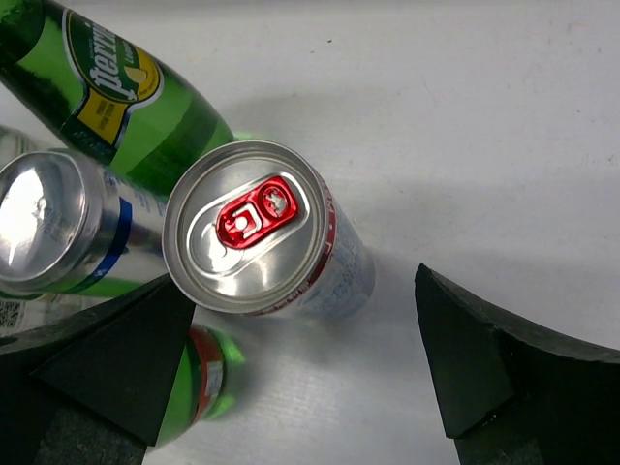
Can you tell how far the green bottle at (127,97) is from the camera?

161 mm

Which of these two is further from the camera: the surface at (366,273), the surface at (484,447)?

The surface at (366,273)

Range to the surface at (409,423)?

208 mm

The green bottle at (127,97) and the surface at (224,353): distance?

158 mm

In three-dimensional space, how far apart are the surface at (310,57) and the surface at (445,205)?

145 mm

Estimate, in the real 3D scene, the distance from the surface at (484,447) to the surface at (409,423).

134 mm

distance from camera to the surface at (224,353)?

240 mm

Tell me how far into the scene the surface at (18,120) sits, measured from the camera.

331 mm

